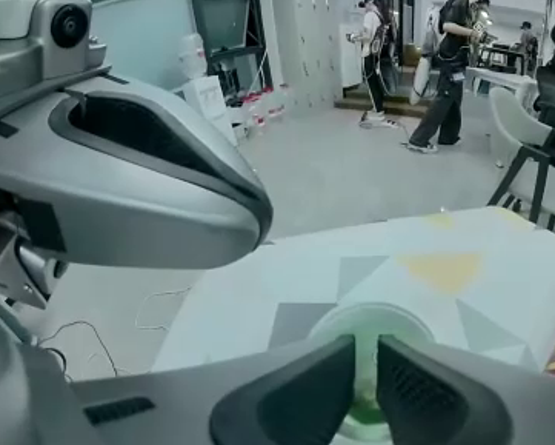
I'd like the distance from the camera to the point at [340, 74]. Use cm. about 324.2 centimetres
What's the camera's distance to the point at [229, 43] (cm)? about 299.2 centimetres
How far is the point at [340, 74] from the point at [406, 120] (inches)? about 59.3 inches
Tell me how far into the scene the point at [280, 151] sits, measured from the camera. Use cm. about 243.2 centimetres
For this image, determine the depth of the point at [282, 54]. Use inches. about 114.8 inches
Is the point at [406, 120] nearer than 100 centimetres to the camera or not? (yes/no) no
